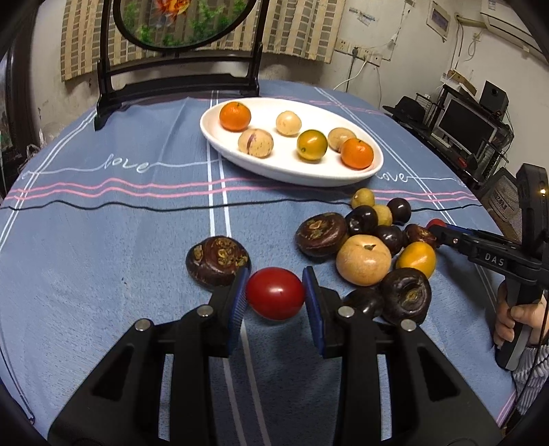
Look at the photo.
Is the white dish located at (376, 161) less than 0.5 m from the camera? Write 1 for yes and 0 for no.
1
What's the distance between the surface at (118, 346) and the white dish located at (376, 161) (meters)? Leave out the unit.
0.303
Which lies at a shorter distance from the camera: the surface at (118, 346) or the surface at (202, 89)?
surface at (118, 346)
